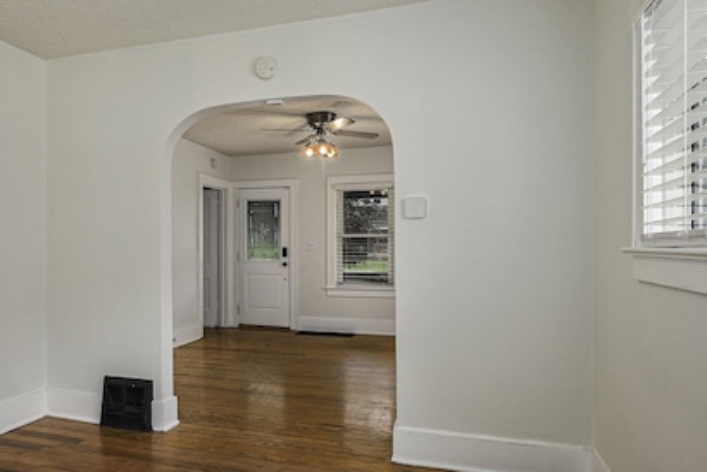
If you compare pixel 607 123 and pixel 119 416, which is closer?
pixel 607 123

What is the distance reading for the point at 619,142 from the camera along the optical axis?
234 centimetres

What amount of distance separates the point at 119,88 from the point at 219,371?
2.74 meters

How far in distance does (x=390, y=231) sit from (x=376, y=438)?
4.02 m

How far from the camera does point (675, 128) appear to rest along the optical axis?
1.79m

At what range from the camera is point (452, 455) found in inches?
113

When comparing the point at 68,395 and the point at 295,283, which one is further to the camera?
the point at 295,283

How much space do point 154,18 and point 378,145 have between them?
420 cm

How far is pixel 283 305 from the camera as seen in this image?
7.21m

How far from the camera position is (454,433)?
2871mm

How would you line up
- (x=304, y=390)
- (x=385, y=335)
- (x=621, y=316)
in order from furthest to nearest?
(x=385, y=335) → (x=304, y=390) → (x=621, y=316)

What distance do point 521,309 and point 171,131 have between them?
2.37 m

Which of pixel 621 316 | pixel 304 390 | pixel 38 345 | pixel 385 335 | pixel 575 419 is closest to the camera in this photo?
pixel 621 316

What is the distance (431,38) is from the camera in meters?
2.90

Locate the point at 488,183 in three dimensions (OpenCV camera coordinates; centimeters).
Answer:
(70, -28, 285)

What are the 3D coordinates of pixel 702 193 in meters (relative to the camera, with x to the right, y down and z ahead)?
(0.96, -0.12, 1.58)

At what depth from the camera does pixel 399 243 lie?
9.65 ft

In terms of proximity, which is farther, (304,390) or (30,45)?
(304,390)

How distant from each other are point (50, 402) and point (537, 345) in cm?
323

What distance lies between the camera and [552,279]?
2.80 m

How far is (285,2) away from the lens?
2.78m

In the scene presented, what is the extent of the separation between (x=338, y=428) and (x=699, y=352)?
7.44ft

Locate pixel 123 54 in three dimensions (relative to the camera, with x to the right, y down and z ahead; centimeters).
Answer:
(-159, -126, 328)
